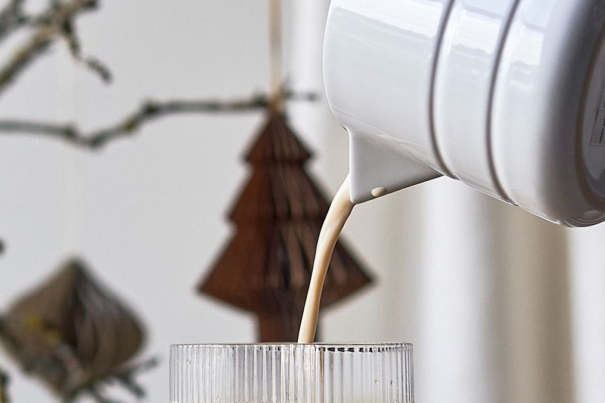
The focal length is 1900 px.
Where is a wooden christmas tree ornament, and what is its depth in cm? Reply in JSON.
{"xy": [279, 239], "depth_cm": 85.9}
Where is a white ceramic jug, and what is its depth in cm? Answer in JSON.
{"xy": [507, 47], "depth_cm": 55.8}
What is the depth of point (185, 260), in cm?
102.1
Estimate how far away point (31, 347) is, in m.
0.930
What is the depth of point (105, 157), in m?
1.025
